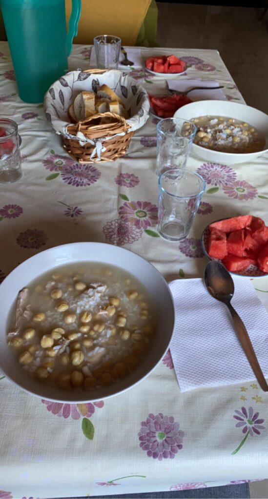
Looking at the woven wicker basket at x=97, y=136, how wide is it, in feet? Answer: around 0.7 feet
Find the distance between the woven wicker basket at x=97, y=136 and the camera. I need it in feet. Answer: around 3.5 feet
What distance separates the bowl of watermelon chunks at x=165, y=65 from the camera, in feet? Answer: around 5.0 feet
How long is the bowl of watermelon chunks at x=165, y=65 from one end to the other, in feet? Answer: around 0.4 feet
